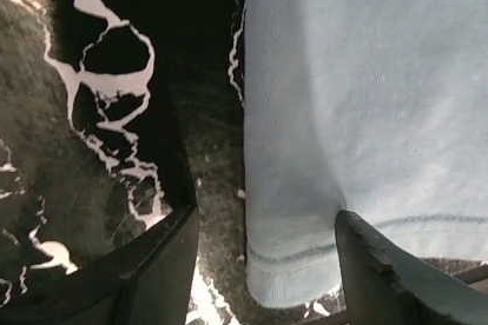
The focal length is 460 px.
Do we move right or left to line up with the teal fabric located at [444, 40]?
Confirmed: right.
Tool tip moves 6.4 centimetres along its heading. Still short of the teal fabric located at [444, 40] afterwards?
no
